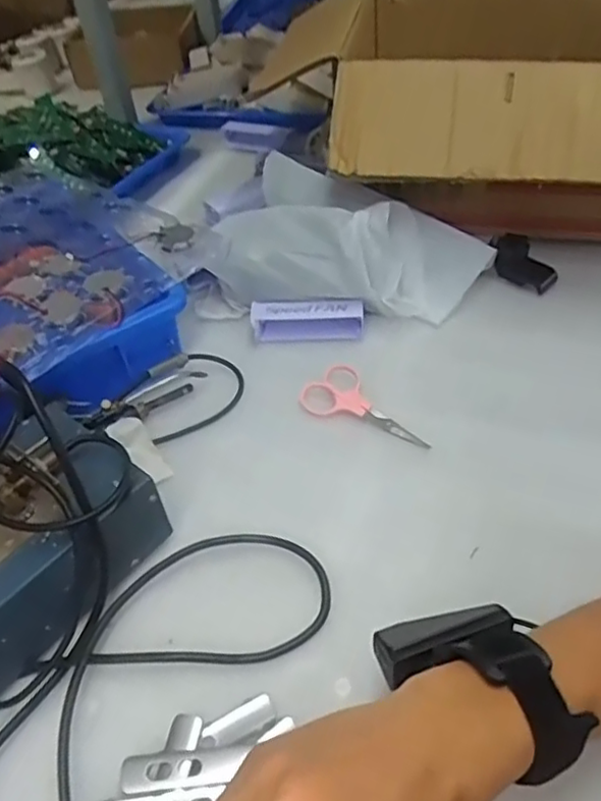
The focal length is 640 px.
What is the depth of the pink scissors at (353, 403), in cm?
51.4
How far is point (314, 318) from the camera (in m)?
0.569
